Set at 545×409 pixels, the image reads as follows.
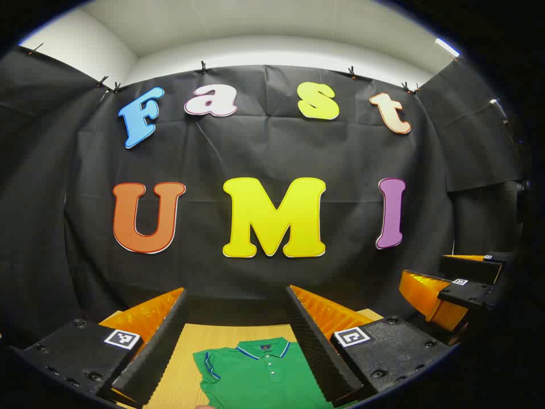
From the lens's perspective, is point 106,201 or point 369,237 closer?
point 106,201

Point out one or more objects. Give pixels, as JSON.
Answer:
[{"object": "green polo shirt", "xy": [260, 375]}, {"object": "wooden table", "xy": [181, 372]}]

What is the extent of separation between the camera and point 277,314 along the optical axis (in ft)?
1.816

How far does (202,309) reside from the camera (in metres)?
0.500

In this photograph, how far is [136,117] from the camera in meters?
0.485

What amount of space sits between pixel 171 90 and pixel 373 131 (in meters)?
0.884

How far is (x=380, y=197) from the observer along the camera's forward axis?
0.624 m

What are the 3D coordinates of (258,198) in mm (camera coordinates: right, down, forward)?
(-43, -21, 564)

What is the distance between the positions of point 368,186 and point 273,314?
25.35 inches

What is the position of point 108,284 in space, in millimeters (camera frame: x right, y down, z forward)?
(-612, 362, 415)

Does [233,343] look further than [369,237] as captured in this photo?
No

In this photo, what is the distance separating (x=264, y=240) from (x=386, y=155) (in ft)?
2.157

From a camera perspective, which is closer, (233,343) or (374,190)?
(233,343)

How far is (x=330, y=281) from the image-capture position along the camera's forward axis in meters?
0.598

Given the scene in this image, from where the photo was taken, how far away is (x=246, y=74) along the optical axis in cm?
57.1

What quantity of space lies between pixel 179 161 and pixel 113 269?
0.522 metres

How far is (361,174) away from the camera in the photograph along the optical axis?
0.643 m

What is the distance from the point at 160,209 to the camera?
49.7cm
